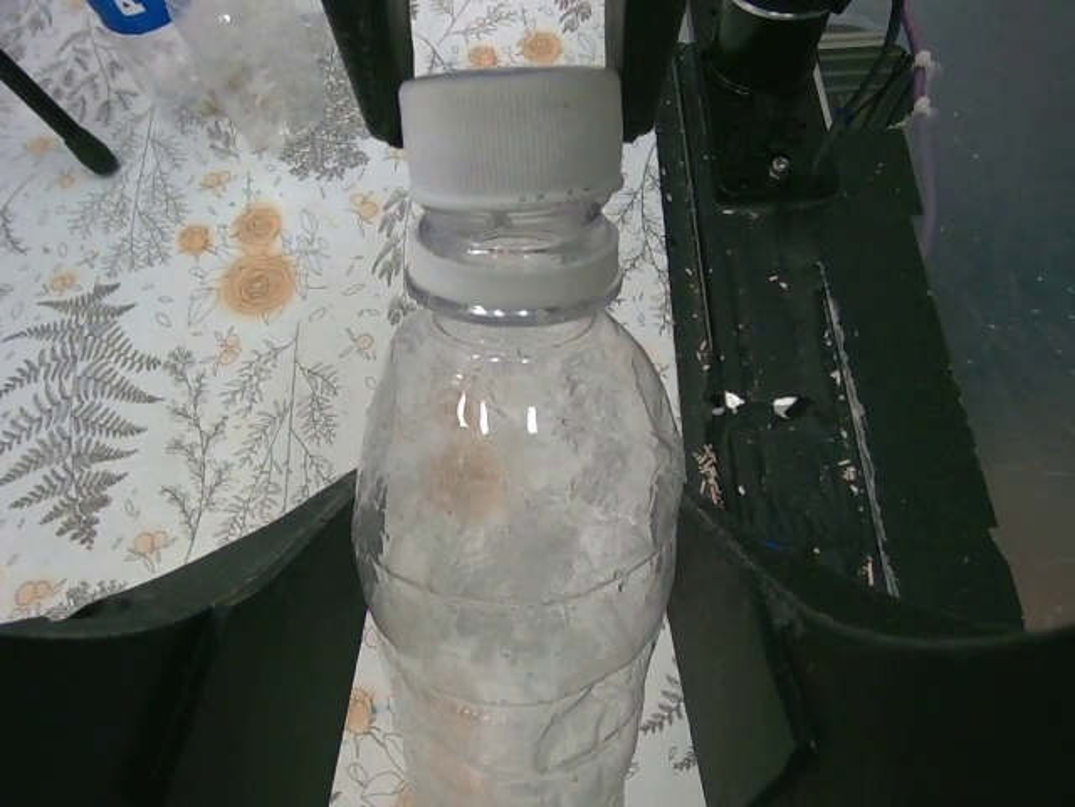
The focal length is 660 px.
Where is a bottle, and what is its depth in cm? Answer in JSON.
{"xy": [252, 49], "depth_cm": 43.6}
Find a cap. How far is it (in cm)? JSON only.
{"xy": [509, 138], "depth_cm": 7.9}
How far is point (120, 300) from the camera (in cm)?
38.1
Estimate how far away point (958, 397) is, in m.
0.331
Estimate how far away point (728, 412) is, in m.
0.340
